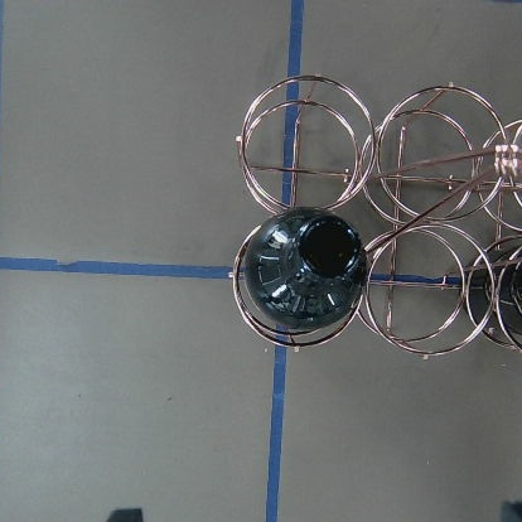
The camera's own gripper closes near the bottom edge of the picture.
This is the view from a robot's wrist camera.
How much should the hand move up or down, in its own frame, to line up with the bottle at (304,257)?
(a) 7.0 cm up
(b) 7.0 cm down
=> a
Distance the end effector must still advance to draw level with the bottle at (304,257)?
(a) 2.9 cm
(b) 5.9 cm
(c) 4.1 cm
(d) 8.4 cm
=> d
